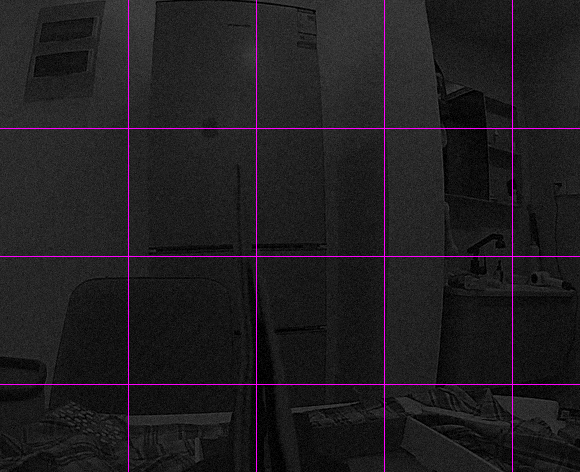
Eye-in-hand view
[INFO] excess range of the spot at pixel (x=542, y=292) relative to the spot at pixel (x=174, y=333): 0.85m.
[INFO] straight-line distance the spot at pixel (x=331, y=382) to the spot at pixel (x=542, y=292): 1.06m.
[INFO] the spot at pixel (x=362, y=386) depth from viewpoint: 1.52m.
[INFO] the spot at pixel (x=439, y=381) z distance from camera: 1.55m.
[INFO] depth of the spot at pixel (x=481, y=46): 2.12m.
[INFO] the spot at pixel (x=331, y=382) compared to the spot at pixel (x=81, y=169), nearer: The spot at pixel (x=81, y=169).
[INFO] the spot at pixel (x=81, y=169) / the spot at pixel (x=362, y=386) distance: 1.44m.
